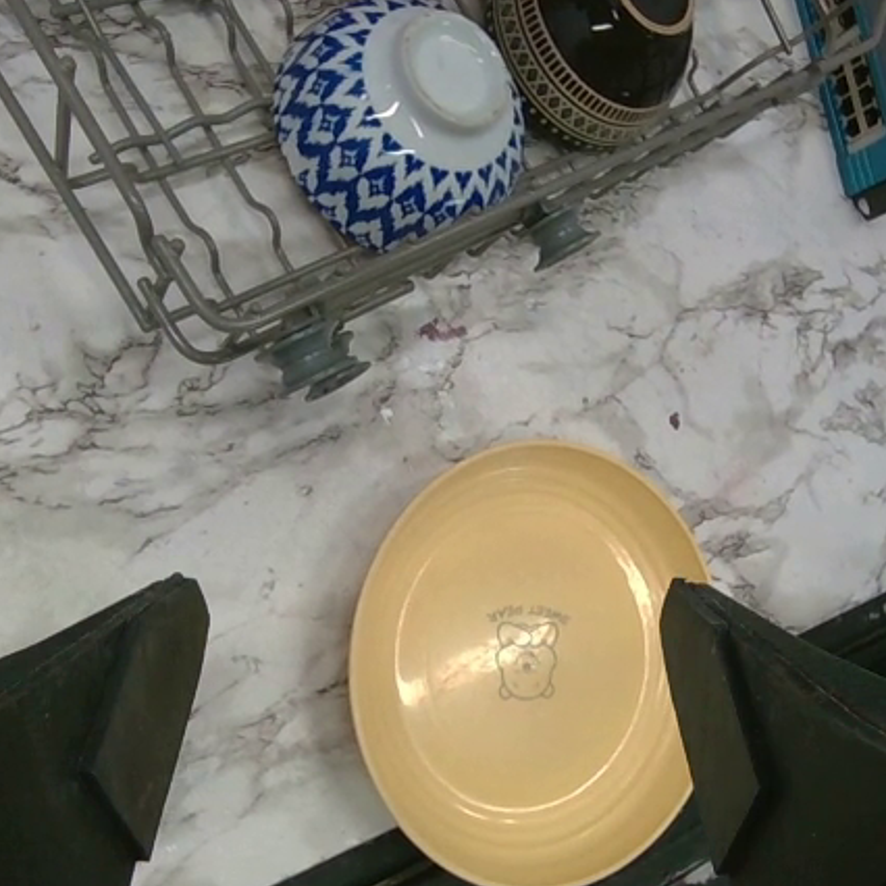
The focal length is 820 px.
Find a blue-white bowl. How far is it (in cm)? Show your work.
Pixel: (394, 98)
Edge pixels: (288, 160), (503, 66)
Size in pixels = √((503 − 288)² + (160 − 66)²) = 235 px
Real size ≈ 9.8 cm
Depth = focal length × real size / size in pixels = 820 × 9.8 / 235 = 34.2 cm
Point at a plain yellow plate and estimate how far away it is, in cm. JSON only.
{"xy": [514, 716], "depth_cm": 37.8}
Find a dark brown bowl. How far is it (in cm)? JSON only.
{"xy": [597, 57], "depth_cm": 37.9}
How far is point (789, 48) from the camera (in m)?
0.526
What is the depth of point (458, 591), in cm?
37.2
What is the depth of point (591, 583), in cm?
40.7
